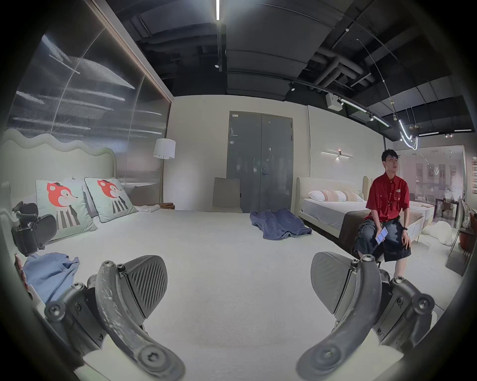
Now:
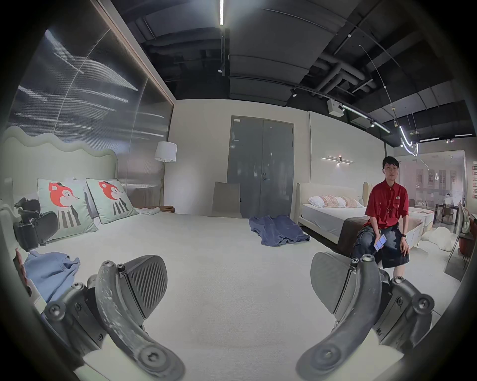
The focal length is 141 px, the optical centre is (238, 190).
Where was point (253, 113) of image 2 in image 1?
[252, 108]
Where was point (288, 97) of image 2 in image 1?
[286, 91]
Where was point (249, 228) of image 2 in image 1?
[250, 223]
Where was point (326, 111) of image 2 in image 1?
[325, 105]
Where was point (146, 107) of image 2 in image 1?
[144, 104]
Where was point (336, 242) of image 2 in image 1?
[337, 235]
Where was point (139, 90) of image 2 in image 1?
[135, 88]
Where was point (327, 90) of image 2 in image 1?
[325, 84]
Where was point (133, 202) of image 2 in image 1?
[132, 200]
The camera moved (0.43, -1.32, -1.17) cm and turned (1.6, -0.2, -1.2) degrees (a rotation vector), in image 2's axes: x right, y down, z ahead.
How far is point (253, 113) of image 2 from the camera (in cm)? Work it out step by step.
Same point in image 1: (252, 108)
Lens distortion: too large to triangulate
Depth by eye ≈ 282.7 cm
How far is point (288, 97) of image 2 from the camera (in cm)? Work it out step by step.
Same point in image 1: (286, 91)
Lens distortion: too large to triangulate
Depth by eye ≈ 247.3 cm
